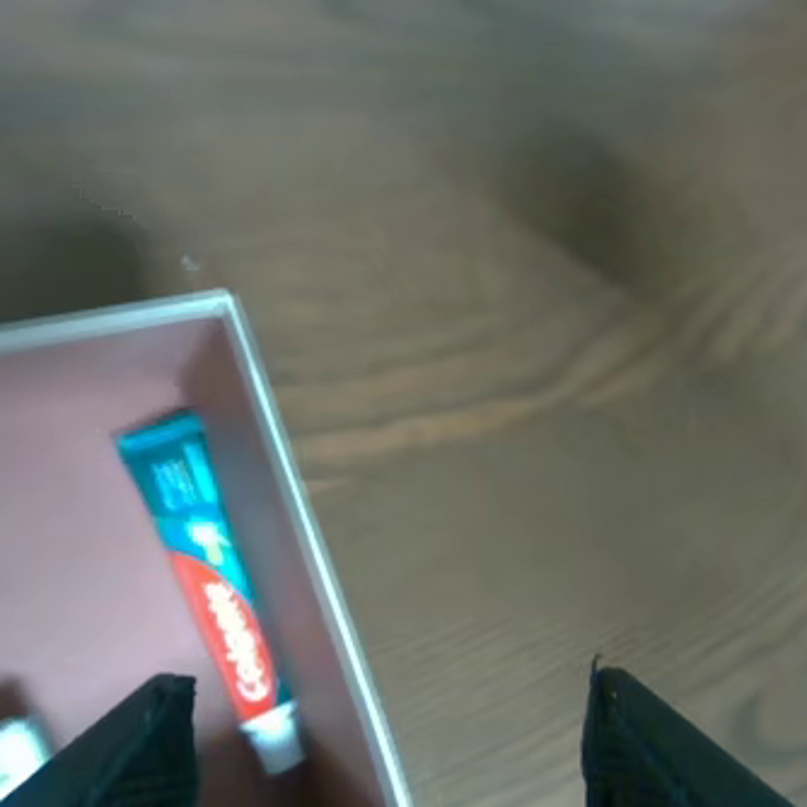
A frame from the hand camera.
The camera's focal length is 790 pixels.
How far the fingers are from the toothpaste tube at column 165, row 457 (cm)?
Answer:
approx. 23.4 cm
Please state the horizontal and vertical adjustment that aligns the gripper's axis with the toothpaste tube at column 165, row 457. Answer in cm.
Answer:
left by 8.3 cm, down by 7.3 cm
